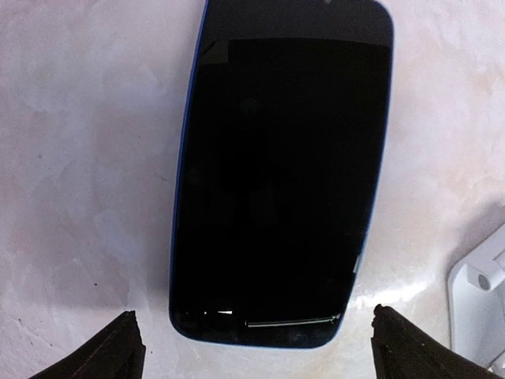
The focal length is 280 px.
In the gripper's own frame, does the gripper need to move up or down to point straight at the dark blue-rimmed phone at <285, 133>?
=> up
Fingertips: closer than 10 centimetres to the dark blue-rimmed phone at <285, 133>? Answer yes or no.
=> yes
